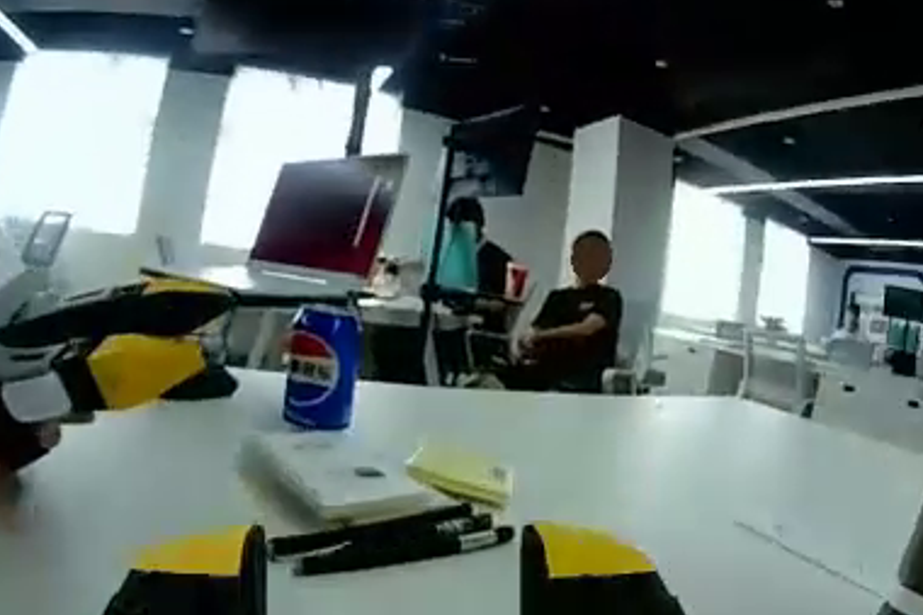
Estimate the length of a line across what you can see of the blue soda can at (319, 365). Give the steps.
Physical span ≈ 6.3 cm
Endpoints: (290, 362), (360, 371)
Span in pixels = √((360 − 290)² + (371 − 362)²) = 71 px
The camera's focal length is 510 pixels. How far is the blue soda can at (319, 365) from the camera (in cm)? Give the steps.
Depth = focal length × physical span ÷ span in pixels = 510 × 6.3 ÷ 71 = 45.3 cm
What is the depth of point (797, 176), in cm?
380.8
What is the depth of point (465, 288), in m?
1.838
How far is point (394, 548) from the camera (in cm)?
26.1
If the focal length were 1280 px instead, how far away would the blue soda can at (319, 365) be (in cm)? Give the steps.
Depth = focal length × physical span ÷ span in pixels = 1280 × 6.3 ÷ 71 = 113.6 cm
